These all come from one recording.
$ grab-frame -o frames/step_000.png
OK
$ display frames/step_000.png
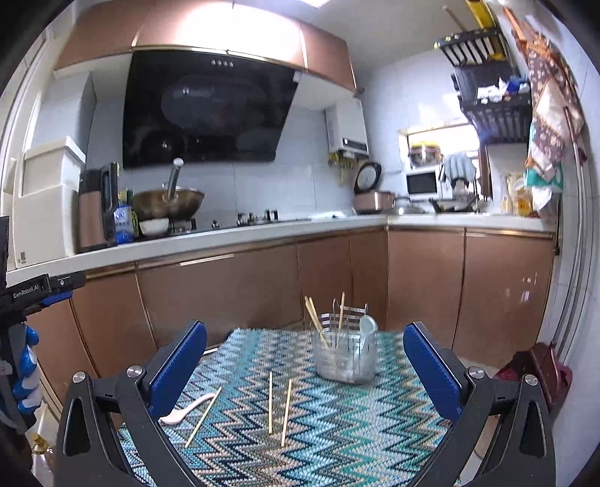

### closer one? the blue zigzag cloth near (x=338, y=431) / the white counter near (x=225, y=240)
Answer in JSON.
{"value": "blue zigzag cloth"}

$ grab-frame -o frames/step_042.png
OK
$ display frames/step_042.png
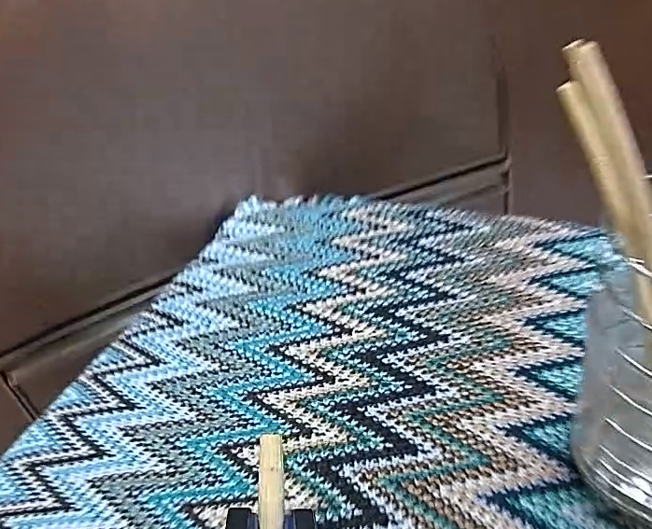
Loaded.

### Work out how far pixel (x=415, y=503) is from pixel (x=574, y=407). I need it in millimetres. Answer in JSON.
{"value_mm": 102}

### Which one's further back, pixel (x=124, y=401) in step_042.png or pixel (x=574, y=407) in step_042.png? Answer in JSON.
{"value": "pixel (x=124, y=401) in step_042.png"}

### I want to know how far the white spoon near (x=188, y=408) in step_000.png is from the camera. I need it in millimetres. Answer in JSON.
{"value_mm": 365}

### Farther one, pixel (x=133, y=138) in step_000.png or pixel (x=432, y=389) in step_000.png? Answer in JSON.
{"value": "pixel (x=133, y=138) in step_000.png"}

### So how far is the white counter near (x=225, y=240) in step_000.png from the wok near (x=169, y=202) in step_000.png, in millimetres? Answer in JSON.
{"value_mm": 276}

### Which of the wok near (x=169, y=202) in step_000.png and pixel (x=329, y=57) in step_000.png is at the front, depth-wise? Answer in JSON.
{"value": "wok near (x=169, y=202) in step_000.png"}

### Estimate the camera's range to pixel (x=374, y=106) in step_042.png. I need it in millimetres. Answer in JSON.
{"value_mm": 523}

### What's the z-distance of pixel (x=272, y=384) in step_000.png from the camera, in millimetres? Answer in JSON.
{"value_mm": 470}

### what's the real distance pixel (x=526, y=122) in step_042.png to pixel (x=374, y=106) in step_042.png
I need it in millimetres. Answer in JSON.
{"value_mm": 190}

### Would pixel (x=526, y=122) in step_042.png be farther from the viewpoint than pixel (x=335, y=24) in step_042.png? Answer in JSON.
{"value": true}

